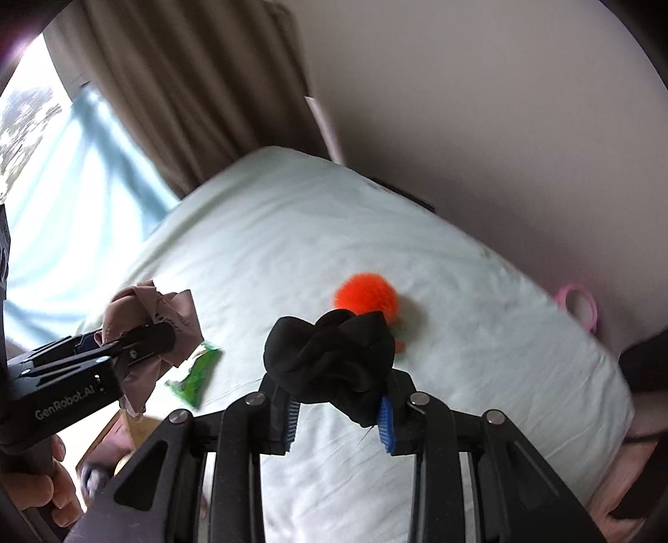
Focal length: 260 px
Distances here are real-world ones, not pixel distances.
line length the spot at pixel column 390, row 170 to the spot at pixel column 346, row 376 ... 69.3 centimetres.
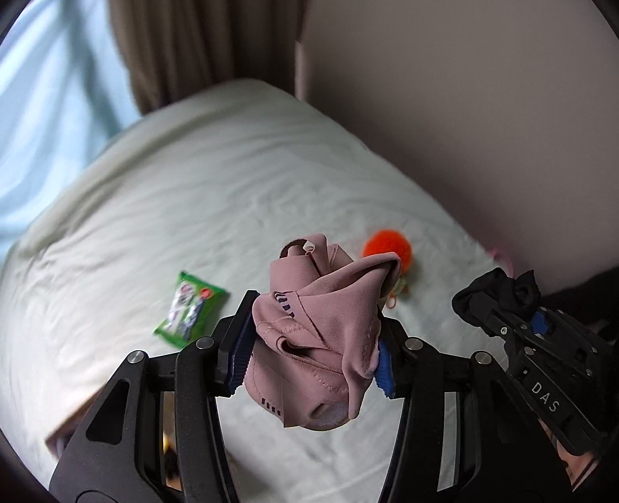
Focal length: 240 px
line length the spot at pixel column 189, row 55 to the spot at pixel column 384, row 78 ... 52.3 centimetres.
